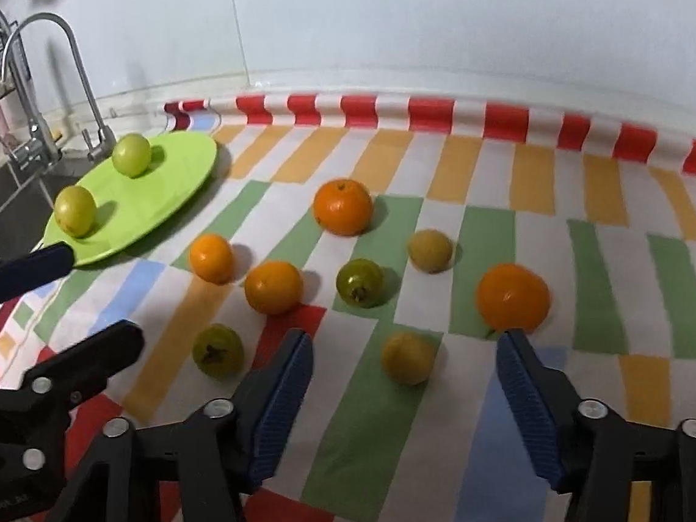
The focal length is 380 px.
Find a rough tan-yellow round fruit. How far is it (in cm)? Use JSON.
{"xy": [428, 246], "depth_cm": 22.7}
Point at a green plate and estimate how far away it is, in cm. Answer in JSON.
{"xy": [136, 206], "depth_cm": 30.6}
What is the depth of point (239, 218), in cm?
28.7
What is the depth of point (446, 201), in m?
0.291
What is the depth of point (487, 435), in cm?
15.7
